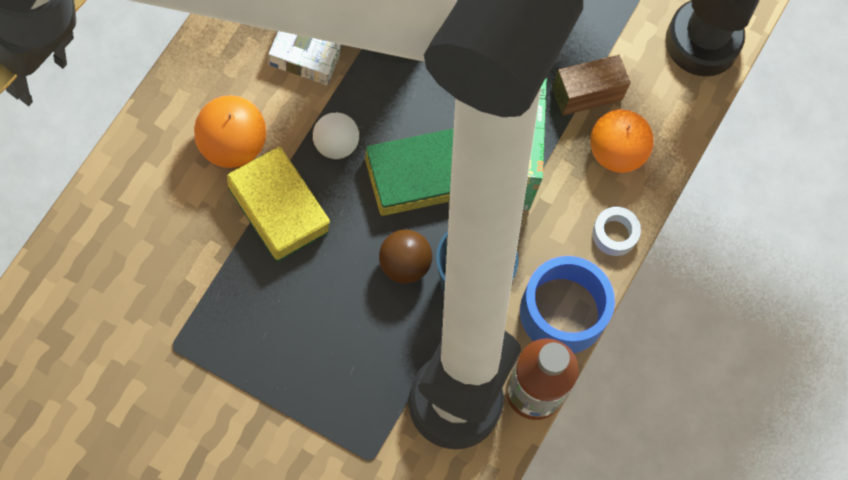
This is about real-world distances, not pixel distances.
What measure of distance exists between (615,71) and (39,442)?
73.3cm

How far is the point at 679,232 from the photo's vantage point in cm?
291.7

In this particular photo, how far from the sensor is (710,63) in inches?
76.51

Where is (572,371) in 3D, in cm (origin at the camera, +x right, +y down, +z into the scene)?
(14.8, 13.1, 173.3)

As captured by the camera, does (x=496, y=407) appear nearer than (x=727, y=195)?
Yes

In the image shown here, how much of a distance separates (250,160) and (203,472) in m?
0.336

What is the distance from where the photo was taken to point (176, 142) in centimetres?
188.5

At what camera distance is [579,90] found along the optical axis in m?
1.898

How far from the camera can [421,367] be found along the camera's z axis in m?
1.819

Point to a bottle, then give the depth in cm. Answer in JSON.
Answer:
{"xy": [541, 379], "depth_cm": 172.1}

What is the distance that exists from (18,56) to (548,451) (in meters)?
1.548

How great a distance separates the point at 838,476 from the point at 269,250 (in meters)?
1.316

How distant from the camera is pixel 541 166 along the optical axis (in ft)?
5.949

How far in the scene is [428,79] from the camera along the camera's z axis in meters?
1.937

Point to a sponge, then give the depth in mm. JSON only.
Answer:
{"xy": [411, 171], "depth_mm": 1864}

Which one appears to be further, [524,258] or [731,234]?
[731,234]

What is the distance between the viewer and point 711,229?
2924 mm

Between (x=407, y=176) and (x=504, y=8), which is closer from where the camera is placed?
(x=504, y=8)

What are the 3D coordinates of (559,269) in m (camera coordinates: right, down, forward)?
(0.144, 0.031, 1.840)
